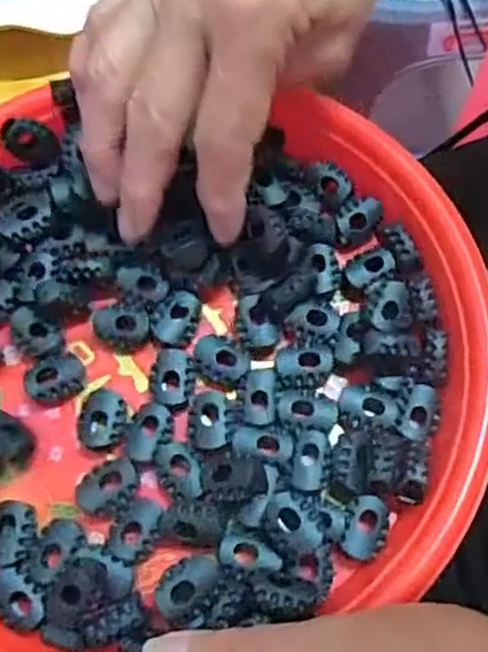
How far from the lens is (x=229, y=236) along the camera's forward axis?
28.1 cm

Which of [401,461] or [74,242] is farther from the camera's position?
[74,242]

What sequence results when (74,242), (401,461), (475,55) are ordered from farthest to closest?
(475,55) > (74,242) > (401,461)

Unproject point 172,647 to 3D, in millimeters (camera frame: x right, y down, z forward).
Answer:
(-21, 97, 229)

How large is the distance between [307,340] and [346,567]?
0.272 feet

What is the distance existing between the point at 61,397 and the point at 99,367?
0.061 ft

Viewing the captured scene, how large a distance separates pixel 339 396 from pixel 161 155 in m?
0.107

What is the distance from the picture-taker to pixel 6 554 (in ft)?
0.855

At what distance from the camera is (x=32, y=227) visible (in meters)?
0.297

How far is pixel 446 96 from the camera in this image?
960mm

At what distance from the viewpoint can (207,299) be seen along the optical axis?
301mm

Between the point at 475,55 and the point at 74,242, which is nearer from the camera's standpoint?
the point at 74,242

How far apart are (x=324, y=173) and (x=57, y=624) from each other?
0.640 ft

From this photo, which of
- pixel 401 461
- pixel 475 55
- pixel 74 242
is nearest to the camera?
pixel 401 461

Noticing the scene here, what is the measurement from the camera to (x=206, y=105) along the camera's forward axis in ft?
0.804

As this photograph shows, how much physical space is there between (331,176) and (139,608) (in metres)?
0.179

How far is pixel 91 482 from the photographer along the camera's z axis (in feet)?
0.892

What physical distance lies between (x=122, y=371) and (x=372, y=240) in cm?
11.3

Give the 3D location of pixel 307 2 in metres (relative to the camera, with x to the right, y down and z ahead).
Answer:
(0.020, -0.100, 0.234)

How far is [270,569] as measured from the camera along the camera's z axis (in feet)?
0.836

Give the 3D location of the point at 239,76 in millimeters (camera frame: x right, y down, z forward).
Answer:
(-1, -78, 239)

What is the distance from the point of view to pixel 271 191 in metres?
0.300
